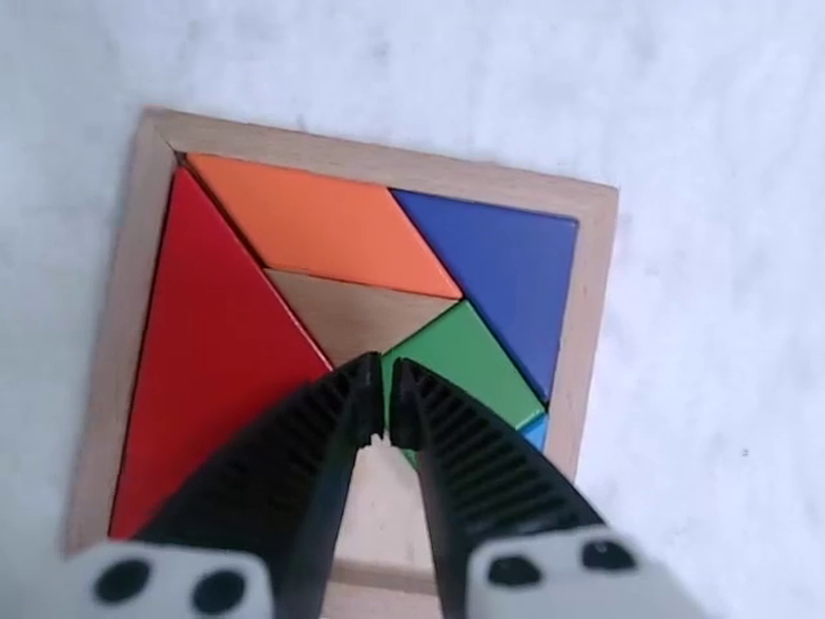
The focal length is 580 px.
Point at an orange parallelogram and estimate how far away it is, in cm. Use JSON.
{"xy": [321, 226], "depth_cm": 14.4}
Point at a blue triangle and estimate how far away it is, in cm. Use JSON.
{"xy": [511, 277], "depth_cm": 14.4}
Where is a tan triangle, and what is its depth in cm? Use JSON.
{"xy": [360, 316], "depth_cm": 14.3}
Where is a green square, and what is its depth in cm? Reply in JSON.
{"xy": [464, 368], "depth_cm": 14.4}
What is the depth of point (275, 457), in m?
0.10
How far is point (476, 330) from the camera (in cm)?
14.4
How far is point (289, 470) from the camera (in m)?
0.10
